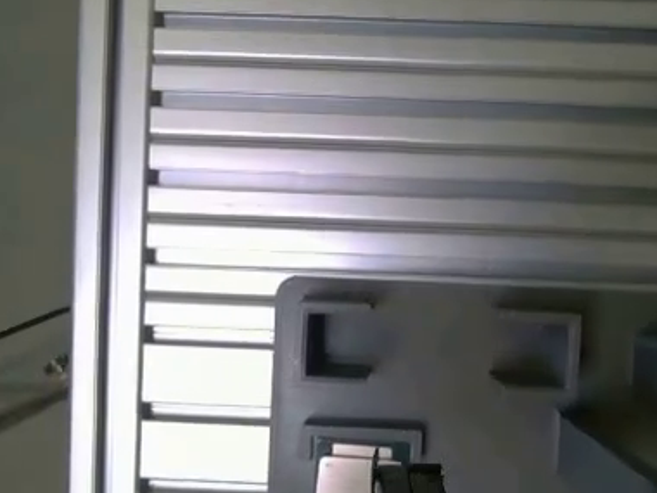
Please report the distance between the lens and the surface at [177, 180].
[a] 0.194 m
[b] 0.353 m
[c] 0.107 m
[b] 0.353 m
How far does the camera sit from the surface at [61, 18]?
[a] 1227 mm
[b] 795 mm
[a] 1227 mm
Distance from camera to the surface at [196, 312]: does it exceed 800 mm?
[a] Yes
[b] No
[b] No
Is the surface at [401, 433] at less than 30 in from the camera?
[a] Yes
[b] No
[a] Yes
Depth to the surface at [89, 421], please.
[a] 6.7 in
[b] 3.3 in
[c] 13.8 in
[c] 13.8 in
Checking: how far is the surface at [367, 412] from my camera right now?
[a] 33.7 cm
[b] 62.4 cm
[a] 33.7 cm
